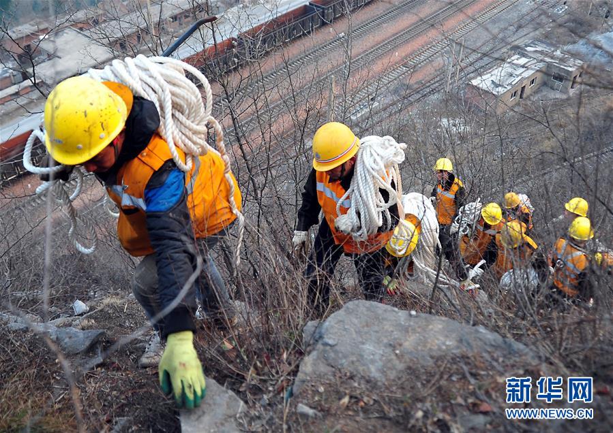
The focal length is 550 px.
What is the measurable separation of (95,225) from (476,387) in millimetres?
9055

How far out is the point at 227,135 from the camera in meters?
8.12

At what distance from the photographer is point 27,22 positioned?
10.6 metres

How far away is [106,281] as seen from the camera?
7.30m

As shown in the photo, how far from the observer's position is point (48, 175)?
10.3 ft

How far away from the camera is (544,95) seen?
15.0 meters

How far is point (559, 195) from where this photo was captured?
7.84m

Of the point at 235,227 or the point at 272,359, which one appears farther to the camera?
the point at 235,227

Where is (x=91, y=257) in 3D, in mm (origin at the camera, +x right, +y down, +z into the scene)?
(-3323, 638, 8477)

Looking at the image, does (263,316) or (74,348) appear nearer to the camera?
(263,316)

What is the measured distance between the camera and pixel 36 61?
12891 mm

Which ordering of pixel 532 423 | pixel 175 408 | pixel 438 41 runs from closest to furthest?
1. pixel 532 423
2. pixel 175 408
3. pixel 438 41

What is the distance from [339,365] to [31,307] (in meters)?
4.00

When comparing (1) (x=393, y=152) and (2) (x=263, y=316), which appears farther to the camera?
(1) (x=393, y=152)

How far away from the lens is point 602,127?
366 centimetres

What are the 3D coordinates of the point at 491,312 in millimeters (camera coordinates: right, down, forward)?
(1113, 575, 3289)

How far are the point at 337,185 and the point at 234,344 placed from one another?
168 cm

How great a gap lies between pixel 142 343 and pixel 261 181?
524cm

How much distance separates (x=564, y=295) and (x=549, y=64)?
1091 centimetres

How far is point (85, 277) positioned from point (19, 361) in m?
4.16

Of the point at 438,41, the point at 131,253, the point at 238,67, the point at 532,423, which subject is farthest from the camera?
the point at 438,41

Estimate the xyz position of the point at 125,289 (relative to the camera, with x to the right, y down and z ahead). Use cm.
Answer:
(-232, 93, 704)

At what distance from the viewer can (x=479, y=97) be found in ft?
46.3
